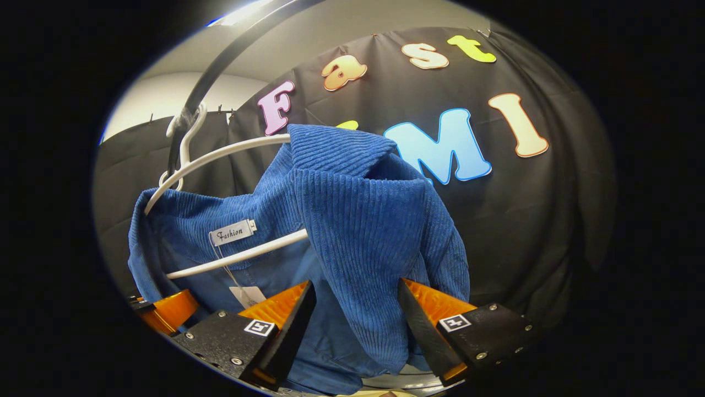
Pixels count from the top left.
What's the z-distance of the spot at pixel [254, 231] from the camera? Use centimeters. A rough figure will do.
about 13 cm
Depth of the spot at pixel [255, 209] from the viewer? Use centimeters. A rough figure will do.
about 14 cm
Does the spot at pixel [467, 108] appear closer to the camera than the spot at pixel [363, 242] in this picture? (Y/N)
N
